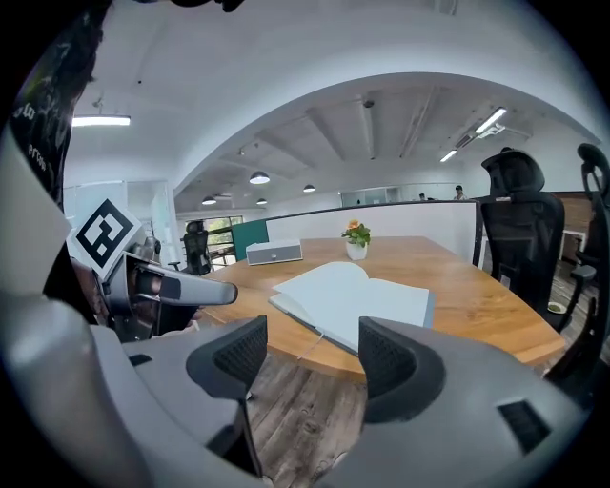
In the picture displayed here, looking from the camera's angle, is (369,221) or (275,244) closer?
(275,244)

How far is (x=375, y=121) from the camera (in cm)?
296.8

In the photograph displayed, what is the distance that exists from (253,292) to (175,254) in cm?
369.5

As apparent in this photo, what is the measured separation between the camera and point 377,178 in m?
4.871

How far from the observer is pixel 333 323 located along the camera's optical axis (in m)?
0.213

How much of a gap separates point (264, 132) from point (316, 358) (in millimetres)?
4513

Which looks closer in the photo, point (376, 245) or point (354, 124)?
point (376, 245)

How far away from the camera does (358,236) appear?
496mm

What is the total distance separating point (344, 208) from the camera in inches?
42.74

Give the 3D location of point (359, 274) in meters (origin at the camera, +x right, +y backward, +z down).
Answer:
(0.130, -0.350, 0.070)

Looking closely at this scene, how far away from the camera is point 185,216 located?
4311 mm

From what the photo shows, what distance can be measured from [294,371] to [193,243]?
6.669 feet

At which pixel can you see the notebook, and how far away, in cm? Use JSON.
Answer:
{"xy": [356, 293], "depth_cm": 29.6}

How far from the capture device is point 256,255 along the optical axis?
2.024ft

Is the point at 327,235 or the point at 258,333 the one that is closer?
the point at 258,333

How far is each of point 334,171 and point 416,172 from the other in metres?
3.171

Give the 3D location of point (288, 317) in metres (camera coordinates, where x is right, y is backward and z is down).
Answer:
(-0.038, -0.255, 0.135)

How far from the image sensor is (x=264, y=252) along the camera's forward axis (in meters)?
0.616
